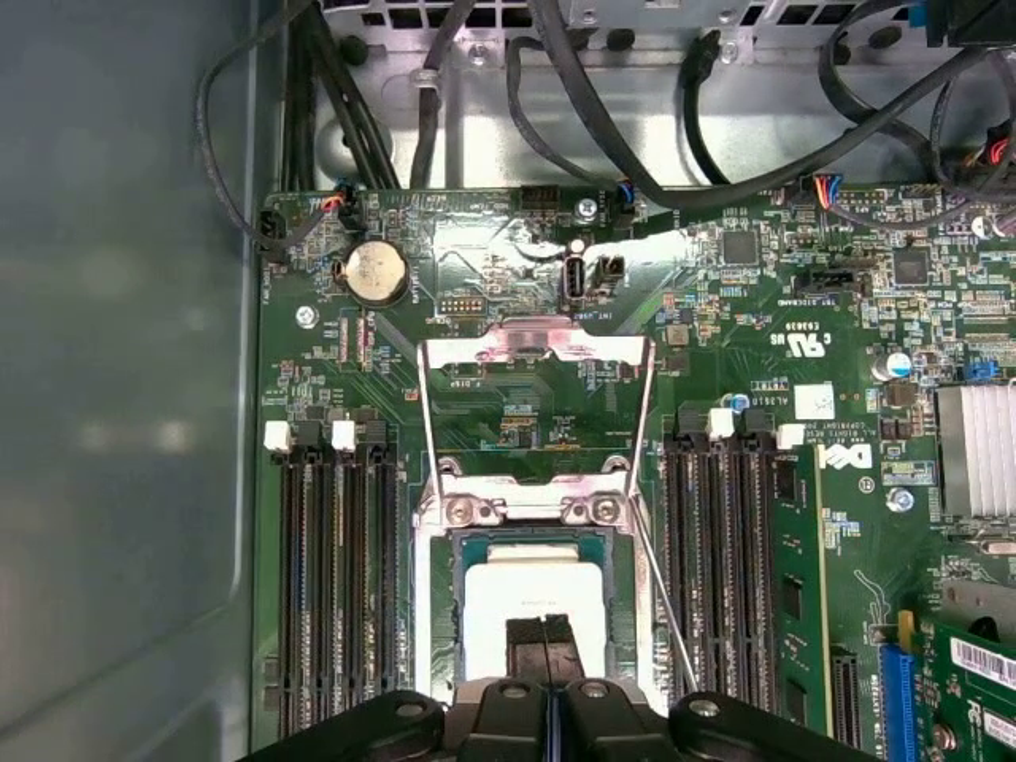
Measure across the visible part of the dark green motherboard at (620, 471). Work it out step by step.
True span ≈ 22.5 cm
Endpoints: (258, 464), (942, 478)
Span in pixels = √((942 − 258)² + (478 − 464)²) = 684 px
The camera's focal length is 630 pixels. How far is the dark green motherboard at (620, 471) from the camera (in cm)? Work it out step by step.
Depth = focal length × true span / span in pixels = 630 × 22.5 / 684 = 20.7 cm
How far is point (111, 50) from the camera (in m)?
0.138
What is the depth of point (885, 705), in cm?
19.8
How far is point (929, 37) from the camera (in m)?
0.174
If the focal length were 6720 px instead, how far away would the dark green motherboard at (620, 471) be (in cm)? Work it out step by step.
Depth = focal length × true span / span in pixels = 6720 × 22.5 / 684 = 221.1 cm
